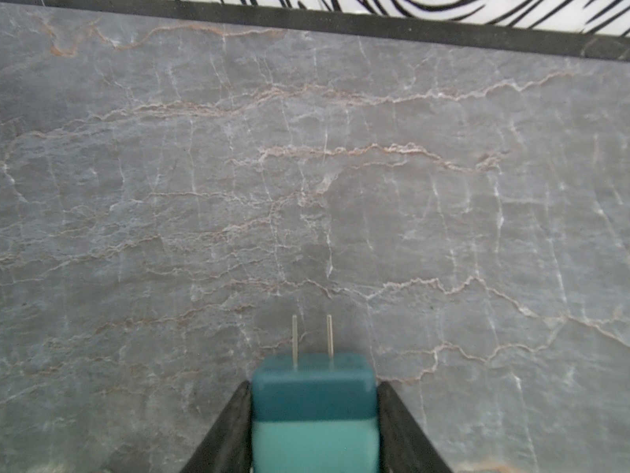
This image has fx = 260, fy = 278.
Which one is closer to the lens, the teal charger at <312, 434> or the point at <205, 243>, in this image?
teal charger at <312, 434>
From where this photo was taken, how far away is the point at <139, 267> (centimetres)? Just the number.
11.8
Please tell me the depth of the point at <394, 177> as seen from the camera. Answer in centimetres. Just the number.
12.3
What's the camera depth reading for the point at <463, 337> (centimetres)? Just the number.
10.9
